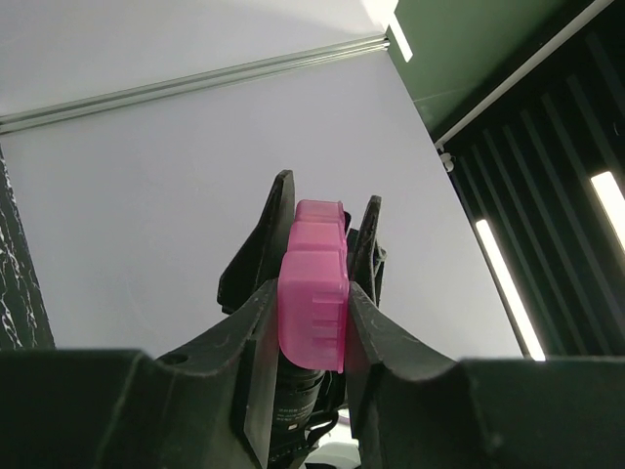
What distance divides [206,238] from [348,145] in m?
0.415

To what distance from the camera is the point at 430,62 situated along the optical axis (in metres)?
2.556

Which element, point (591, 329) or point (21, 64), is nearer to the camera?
point (21, 64)

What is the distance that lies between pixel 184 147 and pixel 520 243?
2.837 metres

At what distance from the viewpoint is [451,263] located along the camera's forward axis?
0.934m

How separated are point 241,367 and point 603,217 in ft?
9.973

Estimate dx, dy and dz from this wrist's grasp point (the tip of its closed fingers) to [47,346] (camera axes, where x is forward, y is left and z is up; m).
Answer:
(0.507, 0.463, -0.170)

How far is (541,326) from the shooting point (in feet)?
9.514

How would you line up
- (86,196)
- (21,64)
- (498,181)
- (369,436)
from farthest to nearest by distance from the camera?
(498,181)
(86,196)
(21,64)
(369,436)

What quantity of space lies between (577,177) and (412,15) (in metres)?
1.529

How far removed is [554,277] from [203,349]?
323.5 centimetres

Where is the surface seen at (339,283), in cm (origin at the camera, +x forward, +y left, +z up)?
(12.4, -0.8, -1.5)

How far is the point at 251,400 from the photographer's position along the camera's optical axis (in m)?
0.073

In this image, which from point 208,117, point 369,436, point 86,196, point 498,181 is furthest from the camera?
point 498,181

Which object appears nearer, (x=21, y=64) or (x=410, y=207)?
(x=21, y=64)

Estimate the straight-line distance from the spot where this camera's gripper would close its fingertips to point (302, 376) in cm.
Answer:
14.3

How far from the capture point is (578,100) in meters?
2.432

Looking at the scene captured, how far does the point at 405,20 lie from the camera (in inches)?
84.40

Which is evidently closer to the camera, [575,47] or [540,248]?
[575,47]

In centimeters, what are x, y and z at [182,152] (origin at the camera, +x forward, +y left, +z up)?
(87.6, 30.4, 19.7)

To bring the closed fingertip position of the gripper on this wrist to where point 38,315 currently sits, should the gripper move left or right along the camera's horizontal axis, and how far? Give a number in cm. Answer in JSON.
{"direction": "left", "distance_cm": 48.3}

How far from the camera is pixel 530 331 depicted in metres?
2.874

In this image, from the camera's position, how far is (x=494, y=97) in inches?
112.26

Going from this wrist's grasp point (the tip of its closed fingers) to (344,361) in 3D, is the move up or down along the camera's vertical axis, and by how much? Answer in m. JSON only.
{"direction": "down", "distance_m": 0.023}

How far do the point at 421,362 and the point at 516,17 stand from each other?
3.012 metres

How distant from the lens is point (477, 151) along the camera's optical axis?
3.209m

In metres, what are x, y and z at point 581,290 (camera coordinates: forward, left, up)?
(2.616, -1.859, -0.365)
